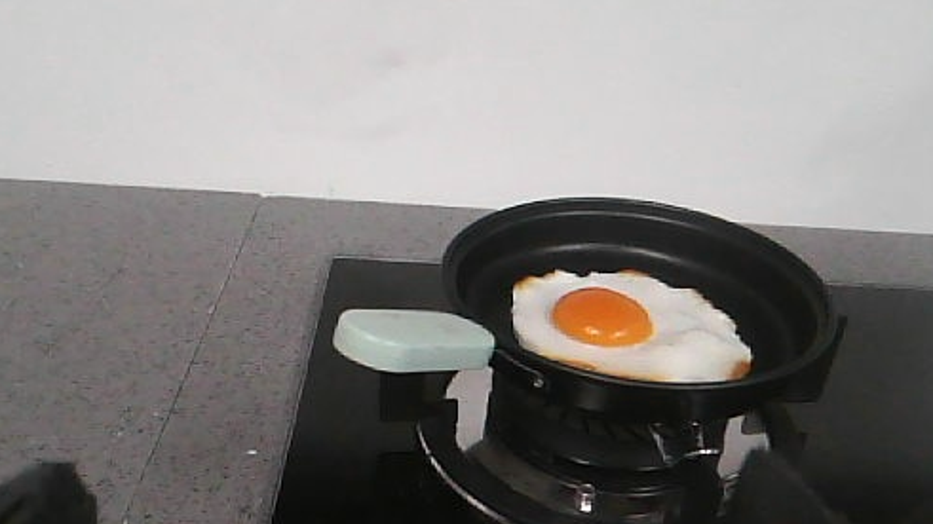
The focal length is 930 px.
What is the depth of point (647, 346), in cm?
38.5
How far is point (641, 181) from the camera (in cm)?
66.8
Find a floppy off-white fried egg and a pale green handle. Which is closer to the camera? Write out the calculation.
Floppy off-white fried egg: pixel (624, 325), depth ~ 39.1 cm
Pale green handle: pixel (384, 340), depth ~ 29.1 cm
Depths: 29.1 < 39.1
Closer to the camera: pale green handle
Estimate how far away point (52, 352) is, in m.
0.49
